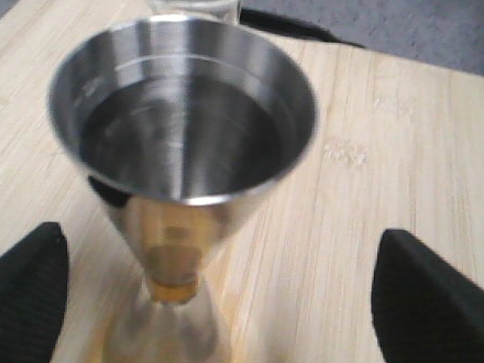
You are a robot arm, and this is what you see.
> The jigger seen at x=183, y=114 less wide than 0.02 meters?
no
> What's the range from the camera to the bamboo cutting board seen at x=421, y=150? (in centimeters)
25.4
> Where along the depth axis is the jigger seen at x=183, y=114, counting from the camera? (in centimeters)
11.4
